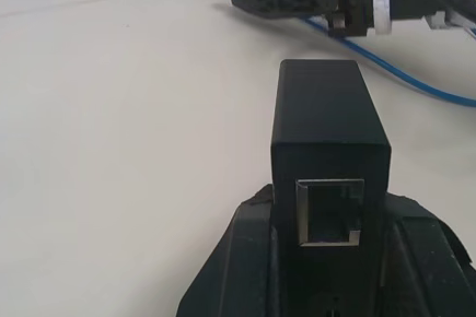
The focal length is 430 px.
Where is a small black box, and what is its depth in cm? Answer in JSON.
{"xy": [329, 147], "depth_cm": 7.3}
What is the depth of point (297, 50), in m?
0.340
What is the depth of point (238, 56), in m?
0.309
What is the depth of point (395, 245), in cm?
7.5
